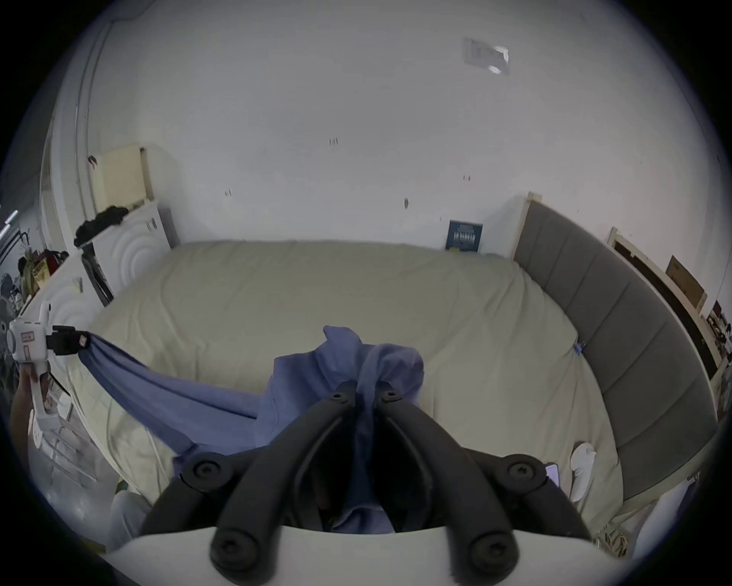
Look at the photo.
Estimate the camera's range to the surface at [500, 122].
646 millimetres.
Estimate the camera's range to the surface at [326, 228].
1074 millimetres.
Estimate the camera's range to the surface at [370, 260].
858 millimetres.
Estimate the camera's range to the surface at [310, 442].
59 millimetres.
